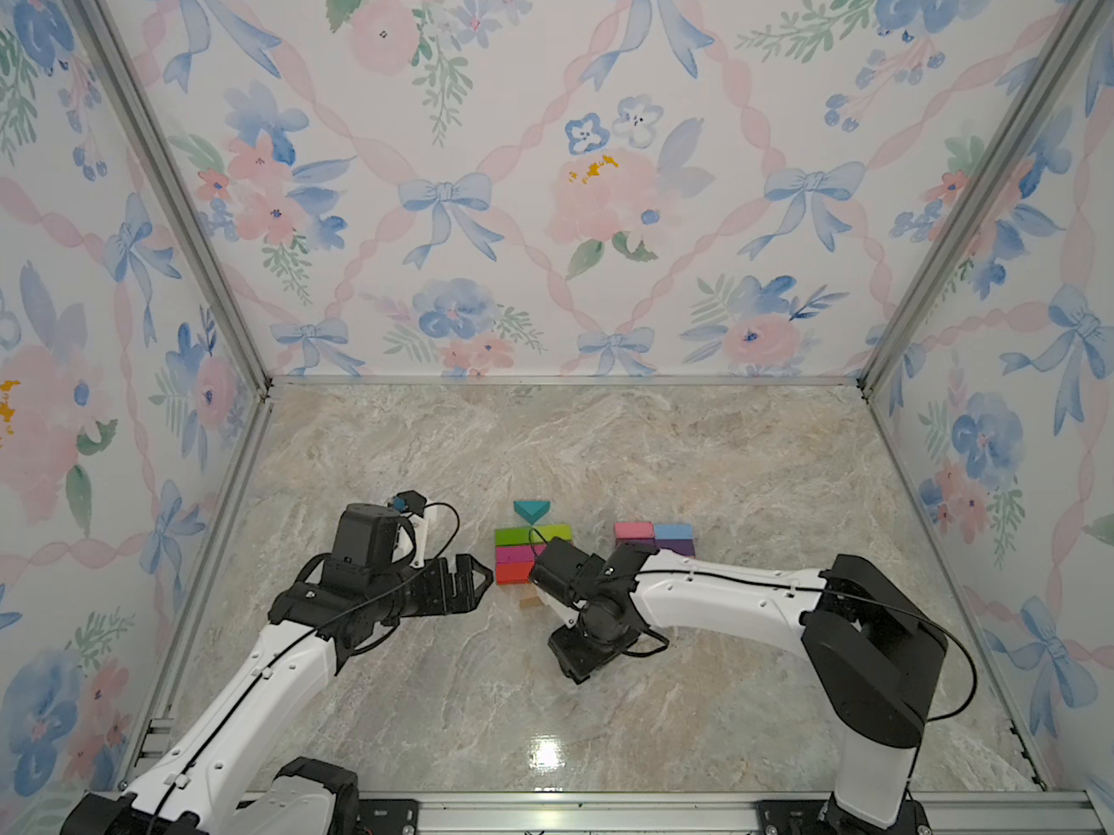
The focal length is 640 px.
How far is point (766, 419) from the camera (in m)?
1.181
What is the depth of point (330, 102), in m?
0.877
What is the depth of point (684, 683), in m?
0.876
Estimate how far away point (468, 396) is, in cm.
121.0
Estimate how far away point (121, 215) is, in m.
0.866
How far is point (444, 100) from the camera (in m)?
0.878
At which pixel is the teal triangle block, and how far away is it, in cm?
(530, 511), 102.3 cm
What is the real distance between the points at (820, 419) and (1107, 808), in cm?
65.7
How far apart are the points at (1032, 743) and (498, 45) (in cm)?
117.9
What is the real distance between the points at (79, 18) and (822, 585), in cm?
101.8
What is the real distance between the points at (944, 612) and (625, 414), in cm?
58.4
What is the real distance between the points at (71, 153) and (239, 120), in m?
0.216
